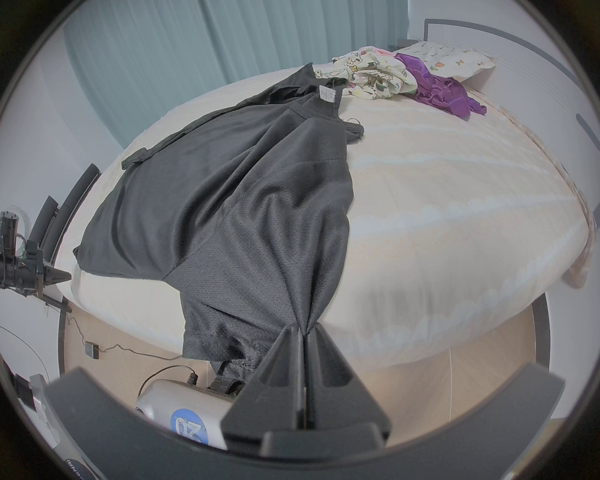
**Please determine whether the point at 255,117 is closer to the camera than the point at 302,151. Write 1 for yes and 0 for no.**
0

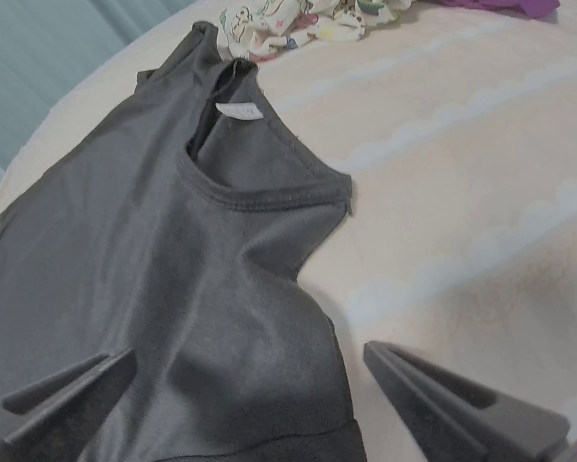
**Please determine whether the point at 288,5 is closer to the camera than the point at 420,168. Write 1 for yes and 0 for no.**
0

